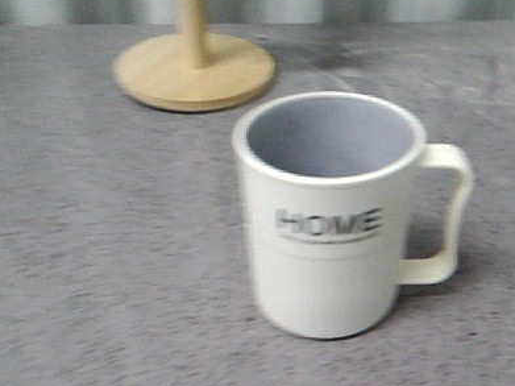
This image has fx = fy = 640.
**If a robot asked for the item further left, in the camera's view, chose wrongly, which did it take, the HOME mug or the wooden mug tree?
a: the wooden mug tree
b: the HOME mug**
b

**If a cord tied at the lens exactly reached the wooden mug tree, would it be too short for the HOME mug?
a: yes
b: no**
b

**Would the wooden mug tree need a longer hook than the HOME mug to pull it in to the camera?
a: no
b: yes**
b

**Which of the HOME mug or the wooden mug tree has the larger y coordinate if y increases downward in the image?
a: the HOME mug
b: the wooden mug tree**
a

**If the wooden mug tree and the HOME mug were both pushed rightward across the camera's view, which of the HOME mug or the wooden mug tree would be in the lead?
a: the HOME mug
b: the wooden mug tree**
a

